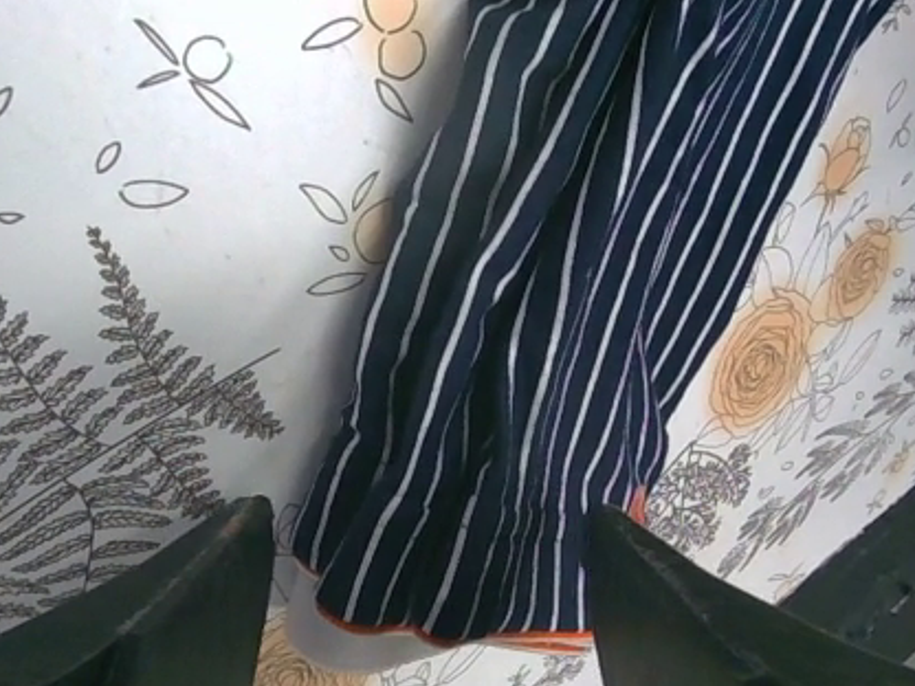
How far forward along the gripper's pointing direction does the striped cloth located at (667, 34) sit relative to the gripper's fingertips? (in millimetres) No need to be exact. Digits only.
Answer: 61
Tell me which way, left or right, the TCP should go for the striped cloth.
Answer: right
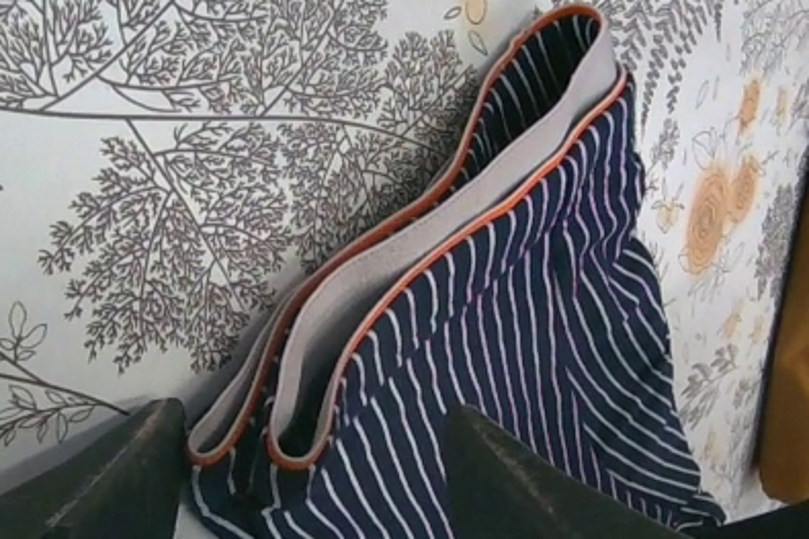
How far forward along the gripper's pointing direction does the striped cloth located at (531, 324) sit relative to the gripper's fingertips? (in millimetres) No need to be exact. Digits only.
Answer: 60
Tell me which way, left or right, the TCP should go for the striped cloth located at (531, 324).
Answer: right
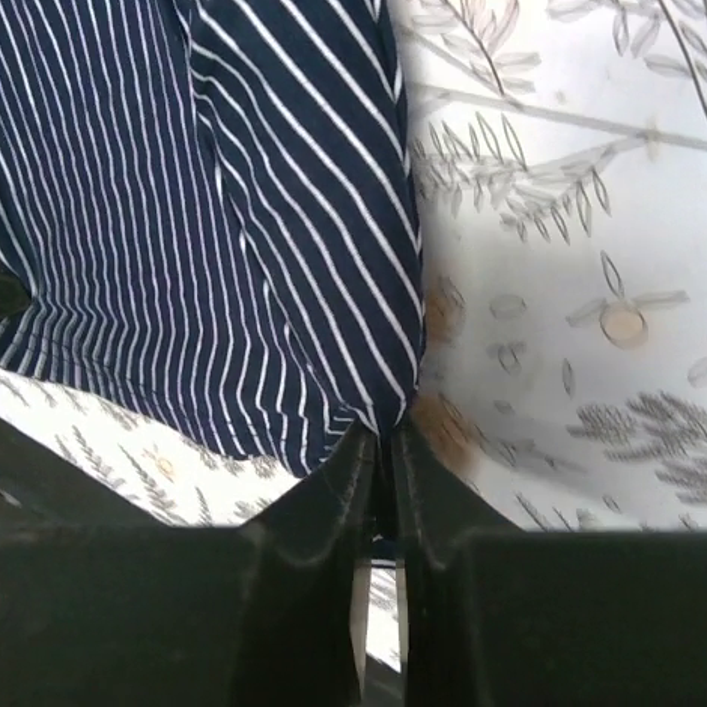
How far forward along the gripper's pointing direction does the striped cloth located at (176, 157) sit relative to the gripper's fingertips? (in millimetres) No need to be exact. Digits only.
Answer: 59
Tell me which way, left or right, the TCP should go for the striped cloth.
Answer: left
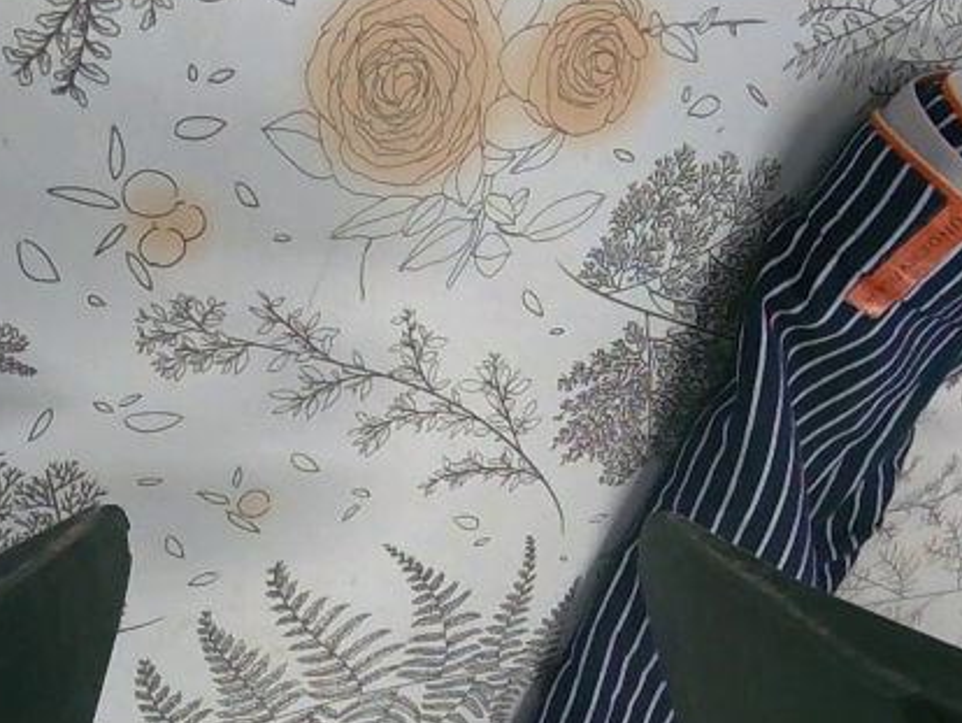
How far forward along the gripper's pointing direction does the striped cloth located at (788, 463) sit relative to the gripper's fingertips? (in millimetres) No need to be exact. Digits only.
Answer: 61
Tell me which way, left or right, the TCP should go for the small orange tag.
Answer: right
